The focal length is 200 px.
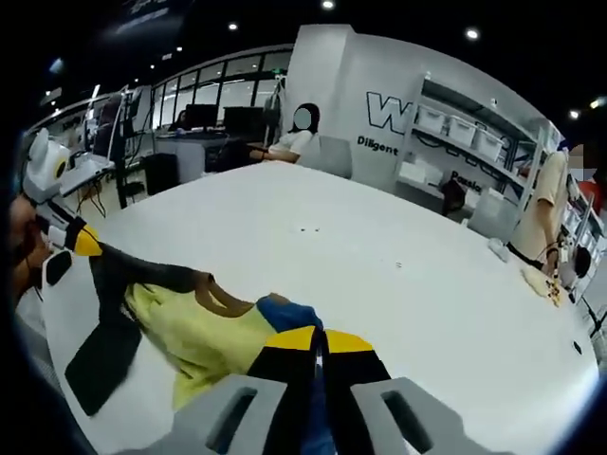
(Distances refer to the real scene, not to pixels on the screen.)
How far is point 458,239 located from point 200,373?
2.711 feet

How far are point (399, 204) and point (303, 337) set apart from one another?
2.678 feet

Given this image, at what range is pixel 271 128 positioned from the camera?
2.242 meters

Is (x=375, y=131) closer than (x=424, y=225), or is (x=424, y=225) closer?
(x=424, y=225)

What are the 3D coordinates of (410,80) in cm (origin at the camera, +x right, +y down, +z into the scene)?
(117.5, -194.2, 168.6)

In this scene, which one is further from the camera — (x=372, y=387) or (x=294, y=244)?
(x=294, y=244)

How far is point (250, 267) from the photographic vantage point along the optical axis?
31.7 centimetres

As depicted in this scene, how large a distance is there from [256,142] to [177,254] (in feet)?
7.600

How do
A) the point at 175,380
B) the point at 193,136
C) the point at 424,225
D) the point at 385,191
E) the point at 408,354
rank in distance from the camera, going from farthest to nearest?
1. the point at 385,191
2. the point at 193,136
3. the point at 424,225
4. the point at 408,354
5. the point at 175,380

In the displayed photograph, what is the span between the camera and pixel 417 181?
1.722 meters

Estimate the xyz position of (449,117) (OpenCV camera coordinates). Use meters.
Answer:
(1.311, -1.176, 1.363)

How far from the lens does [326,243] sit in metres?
0.424

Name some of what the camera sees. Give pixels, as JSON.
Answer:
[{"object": "dark sleeve", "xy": [142, 276]}]

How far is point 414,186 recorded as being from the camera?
5.644 ft

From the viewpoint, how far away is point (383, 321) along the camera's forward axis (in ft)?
0.888

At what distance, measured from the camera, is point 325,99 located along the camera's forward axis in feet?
6.391

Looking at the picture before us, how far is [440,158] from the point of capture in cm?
197.9

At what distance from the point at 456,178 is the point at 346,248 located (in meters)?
2.444
